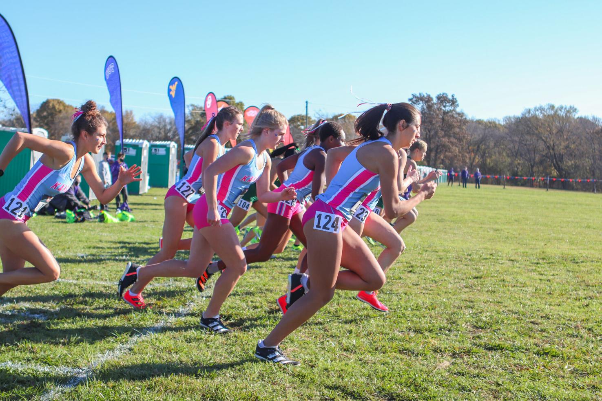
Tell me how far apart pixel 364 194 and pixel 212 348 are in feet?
5.66

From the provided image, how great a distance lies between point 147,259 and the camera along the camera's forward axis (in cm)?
779

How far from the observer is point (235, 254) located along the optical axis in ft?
13.7

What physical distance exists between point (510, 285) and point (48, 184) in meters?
5.57

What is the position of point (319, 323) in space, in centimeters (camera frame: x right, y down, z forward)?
(17, 115, 462)

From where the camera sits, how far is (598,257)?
8969mm

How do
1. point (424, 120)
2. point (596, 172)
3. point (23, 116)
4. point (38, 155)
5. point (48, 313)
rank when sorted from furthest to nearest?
1. point (424, 120)
2. point (596, 172)
3. point (38, 155)
4. point (23, 116)
5. point (48, 313)

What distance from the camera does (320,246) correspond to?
342 cm

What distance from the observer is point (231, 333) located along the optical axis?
4.31m

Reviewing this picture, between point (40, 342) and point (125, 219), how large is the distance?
9.66m

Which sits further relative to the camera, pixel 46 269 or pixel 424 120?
pixel 424 120

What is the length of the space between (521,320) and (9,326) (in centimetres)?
476

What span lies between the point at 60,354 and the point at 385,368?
95.6 inches

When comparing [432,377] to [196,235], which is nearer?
[432,377]

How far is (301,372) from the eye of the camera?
136 inches

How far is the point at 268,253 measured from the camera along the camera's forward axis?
5.11m

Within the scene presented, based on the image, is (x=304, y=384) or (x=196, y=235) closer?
(x=304, y=384)

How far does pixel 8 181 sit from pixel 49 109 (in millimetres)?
47206

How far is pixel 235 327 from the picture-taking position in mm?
4492

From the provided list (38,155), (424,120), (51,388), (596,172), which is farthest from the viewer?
(424,120)

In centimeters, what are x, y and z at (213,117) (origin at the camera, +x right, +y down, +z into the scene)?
(-86, -82, 488)

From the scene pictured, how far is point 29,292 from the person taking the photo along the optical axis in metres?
5.51

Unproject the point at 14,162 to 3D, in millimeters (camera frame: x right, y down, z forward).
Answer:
(-8754, -1165, 15086)
